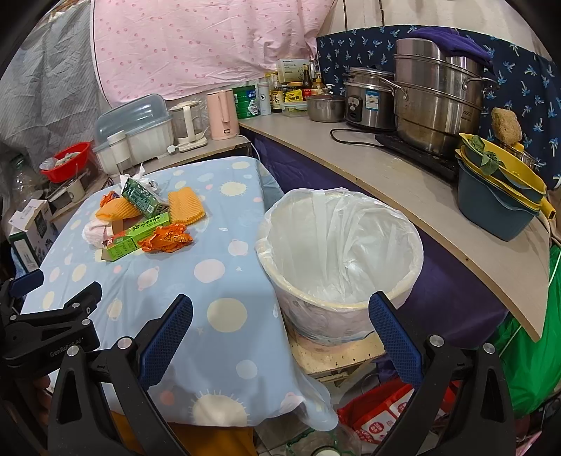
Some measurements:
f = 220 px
Prompt: Quick one: point (207, 206) nearer the lens than point (213, 317)? Return a boolean.
Response: false

Prompt: Quick one: point (231, 291) nearer the lens than point (221, 338)? Return a boolean.
Response: false

Prompt: Quick one: point (346, 323) nearer the lens than point (154, 281)? Return a boolean.
Response: true

Prompt: I'm checking: point (283, 288) further than 100 mm from the camera? Return a boolean.
Response: true

Prompt: Give me the direct distance from point (207, 206) to point (231, 291). Measure in mm. No need to be exact.
Response: 226 mm

